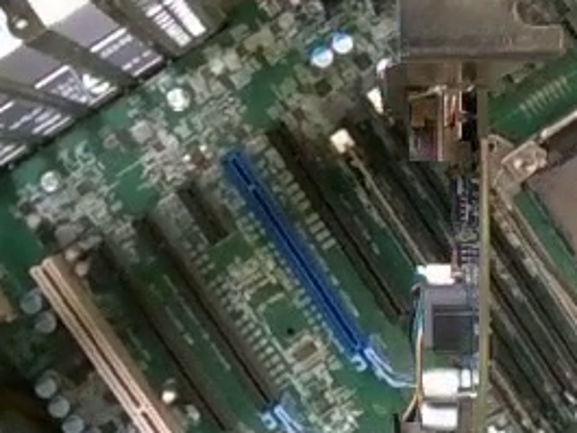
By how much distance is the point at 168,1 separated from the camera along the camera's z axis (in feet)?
0.864

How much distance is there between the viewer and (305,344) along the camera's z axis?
1.107 feet

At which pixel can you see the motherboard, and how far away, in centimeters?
(244, 122), 33.7 centimeters

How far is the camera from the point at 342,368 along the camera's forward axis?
339 millimetres

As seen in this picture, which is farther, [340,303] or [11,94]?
[340,303]

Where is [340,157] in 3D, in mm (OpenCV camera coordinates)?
(21, -23, 335)

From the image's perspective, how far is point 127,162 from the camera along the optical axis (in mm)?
341

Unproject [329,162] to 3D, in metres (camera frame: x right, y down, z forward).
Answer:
(0.017, -0.021, 0.336)

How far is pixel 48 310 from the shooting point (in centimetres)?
33.9

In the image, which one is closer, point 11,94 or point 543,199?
point 11,94

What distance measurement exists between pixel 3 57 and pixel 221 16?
10.8 centimetres

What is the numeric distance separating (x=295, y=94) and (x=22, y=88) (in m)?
0.108

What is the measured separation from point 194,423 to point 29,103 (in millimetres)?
138

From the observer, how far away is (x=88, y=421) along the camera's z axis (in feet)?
1.120

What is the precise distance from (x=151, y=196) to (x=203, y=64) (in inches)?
2.18

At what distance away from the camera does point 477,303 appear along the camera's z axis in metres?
0.143

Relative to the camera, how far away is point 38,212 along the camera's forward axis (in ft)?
1.125

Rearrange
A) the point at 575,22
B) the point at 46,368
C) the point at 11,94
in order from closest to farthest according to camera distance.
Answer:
1. the point at 11,94
2. the point at 575,22
3. the point at 46,368
